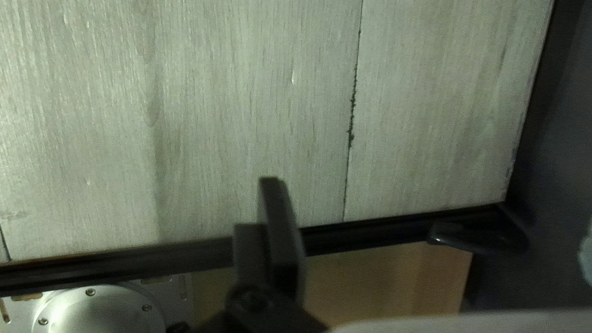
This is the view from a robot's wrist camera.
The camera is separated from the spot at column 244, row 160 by 45.3 cm.
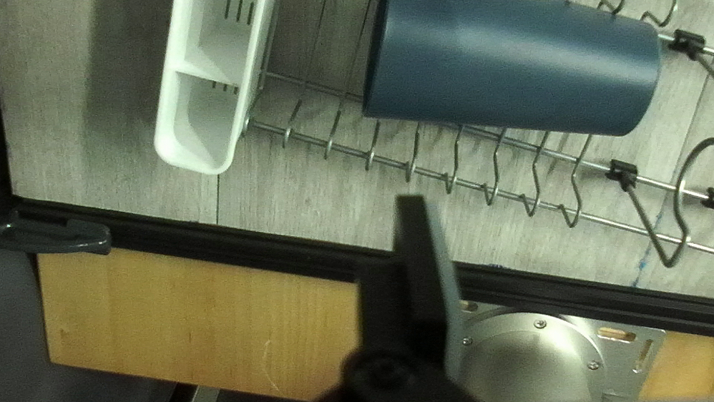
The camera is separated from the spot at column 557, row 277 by 56.0 cm.
